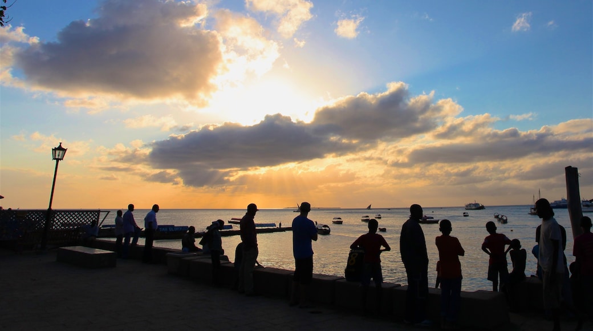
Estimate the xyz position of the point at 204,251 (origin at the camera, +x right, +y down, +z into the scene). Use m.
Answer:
(-2.95, 2.77, 11.87)

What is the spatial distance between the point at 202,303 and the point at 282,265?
25.6m

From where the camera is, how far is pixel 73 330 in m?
5.43

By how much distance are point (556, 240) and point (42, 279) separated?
1123cm

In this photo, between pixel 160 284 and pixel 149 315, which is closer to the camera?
pixel 149 315

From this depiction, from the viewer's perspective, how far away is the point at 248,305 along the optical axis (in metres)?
7.07

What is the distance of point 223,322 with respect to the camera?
587cm

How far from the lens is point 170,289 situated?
8477 millimetres

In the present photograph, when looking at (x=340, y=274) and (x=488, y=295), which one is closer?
(x=488, y=295)

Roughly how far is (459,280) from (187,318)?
4.33m

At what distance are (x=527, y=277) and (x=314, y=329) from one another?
4.42 metres

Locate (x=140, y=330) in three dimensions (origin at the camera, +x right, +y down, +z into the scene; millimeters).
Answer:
(-2299, 2434, 5426)

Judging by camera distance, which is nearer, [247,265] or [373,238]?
[373,238]

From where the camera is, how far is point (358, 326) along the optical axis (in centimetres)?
566

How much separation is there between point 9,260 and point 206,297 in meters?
9.75

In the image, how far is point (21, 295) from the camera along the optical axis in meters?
7.69

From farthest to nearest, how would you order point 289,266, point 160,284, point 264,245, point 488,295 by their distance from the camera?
point 264,245, point 289,266, point 160,284, point 488,295

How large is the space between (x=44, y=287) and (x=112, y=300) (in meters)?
2.38

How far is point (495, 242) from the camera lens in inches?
278

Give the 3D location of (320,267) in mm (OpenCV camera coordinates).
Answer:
(1918, 8250, 29828)

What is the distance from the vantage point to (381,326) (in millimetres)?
5676

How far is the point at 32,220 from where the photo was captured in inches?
628

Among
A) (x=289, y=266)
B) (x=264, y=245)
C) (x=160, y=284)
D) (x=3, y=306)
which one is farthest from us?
(x=264, y=245)
